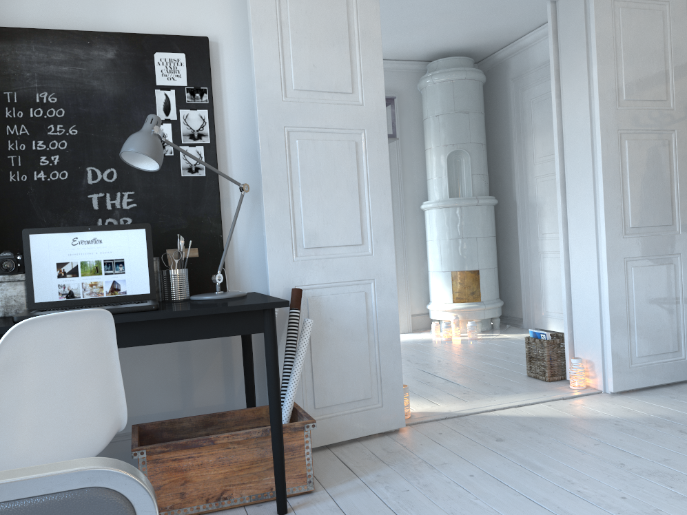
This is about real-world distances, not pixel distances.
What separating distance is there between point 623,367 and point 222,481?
2.38 meters

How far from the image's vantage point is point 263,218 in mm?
2704

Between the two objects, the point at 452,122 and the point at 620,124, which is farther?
the point at 452,122

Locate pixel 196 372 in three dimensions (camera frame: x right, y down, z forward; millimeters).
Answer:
(-667, 522, 2766)

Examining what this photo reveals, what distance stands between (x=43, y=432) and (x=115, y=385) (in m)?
0.22

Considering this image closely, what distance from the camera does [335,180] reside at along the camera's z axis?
9.38ft

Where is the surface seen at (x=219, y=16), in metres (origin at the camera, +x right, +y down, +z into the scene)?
(-0.57, -1.10, 2.81)

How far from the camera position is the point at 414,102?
6.47m

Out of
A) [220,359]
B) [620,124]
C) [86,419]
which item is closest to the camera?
[86,419]

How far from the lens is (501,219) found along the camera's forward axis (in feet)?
21.4

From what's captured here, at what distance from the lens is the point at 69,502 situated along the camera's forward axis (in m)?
0.40

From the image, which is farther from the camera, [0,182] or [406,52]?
[406,52]

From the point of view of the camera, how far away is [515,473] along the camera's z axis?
94.1 inches

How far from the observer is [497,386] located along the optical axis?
3813 mm

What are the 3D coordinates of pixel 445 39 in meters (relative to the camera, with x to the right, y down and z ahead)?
(0.95, -2.04, 5.76)

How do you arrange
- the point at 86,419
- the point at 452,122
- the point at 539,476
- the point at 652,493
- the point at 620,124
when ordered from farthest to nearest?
the point at 452,122 > the point at 620,124 > the point at 539,476 > the point at 652,493 > the point at 86,419

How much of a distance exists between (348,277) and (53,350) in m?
1.64

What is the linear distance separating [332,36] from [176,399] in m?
1.81

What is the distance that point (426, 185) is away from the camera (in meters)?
6.50

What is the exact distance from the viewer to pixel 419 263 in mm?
6470

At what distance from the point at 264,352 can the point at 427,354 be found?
2.45 m

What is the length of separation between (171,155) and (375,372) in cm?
138

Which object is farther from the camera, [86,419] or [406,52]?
[406,52]
